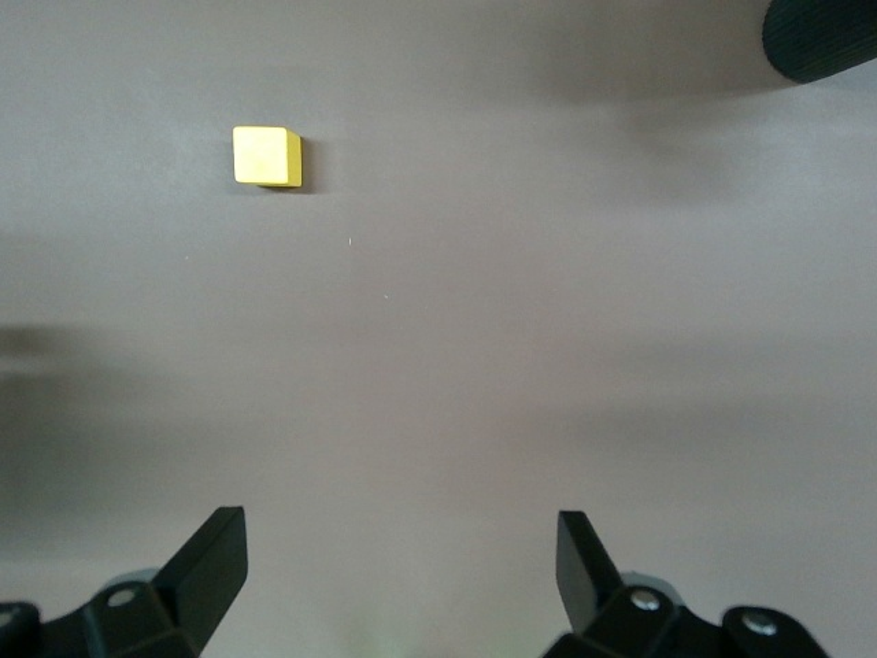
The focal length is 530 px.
Q1. Alignment to the yellow block, two components please: lateral and vertical.
A) left 14.7 cm, down 18.7 cm B) right 14.7 cm, down 18.7 cm C) left 14.7 cm, up 18.7 cm D) right 14.7 cm, up 18.7 cm
A1. C) left 14.7 cm, up 18.7 cm

Q2. So how far away from us is the yellow block in this picture?
A) 48.4 cm B) 31.7 cm C) 74.1 cm
A2. A) 48.4 cm

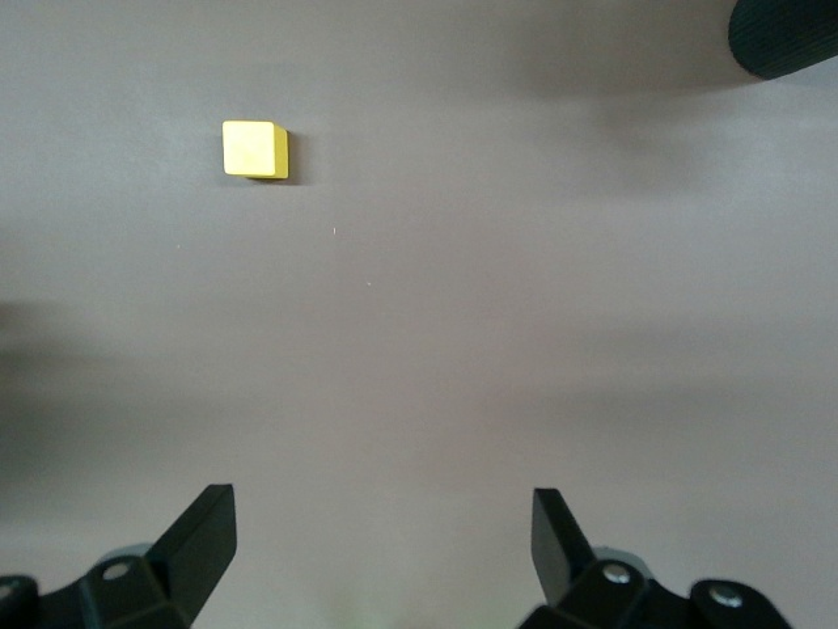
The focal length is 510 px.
Q3. Alignment to the yellow block, two components please: lateral and vertical.
A) left 14.7 cm, down 18.7 cm B) right 14.7 cm, up 18.7 cm C) right 14.7 cm, down 18.7 cm D) left 14.7 cm, up 18.7 cm
A3. D) left 14.7 cm, up 18.7 cm

Q4. So how far away from us is the yellow block in this picture?
A) 25.9 cm B) 48.4 cm C) 13.8 cm
A4. B) 48.4 cm

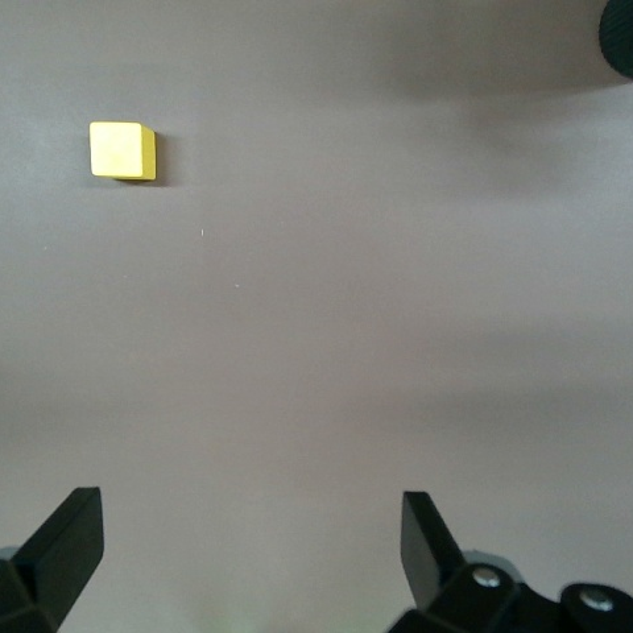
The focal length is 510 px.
Q5. Alignment to the yellow block, two components please: lateral and vertical.
A) right 14.7 cm, up 18.6 cm B) right 14.7 cm, down 18.6 cm C) left 14.7 cm, up 18.6 cm D) left 14.7 cm, down 18.6 cm
A5. C) left 14.7 cm, up 18.6 cm

Q6. So how far away from us is the yellow block in this picture?
A) 48.4 cm B) 71.7 cm
A6. A) 48.4 cm

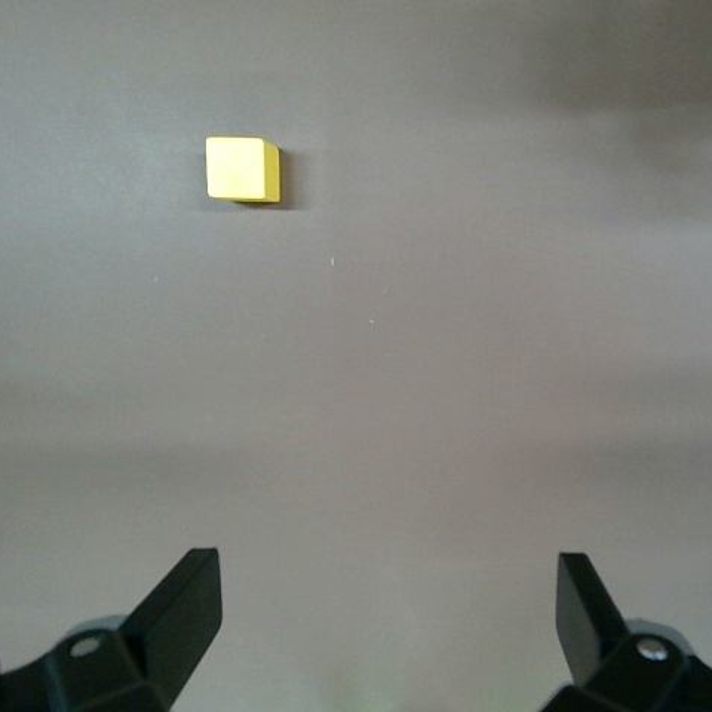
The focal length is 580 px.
Q7. Alignment to the yellow block, two components please: lateral and vertical.
A) left 14.7 cm, down 18.6 cm B) right 14.7 cm, up 18.6 cm C) right 14.7 cm, down 18.6 cm D) left 14.7 cm, up 18.6 cm
A7. D) left 14.7 cm, up 18.6 cm

Q8. So how far away from us is the yellow block in this picture?
A) 48.5 cm B) 13.7 cm C) 25.8 cm D) 91.0 cm
A8. A) 48.5 cm

